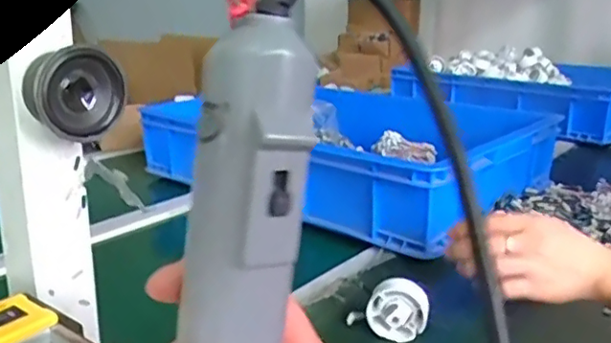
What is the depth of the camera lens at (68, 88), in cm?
33.2
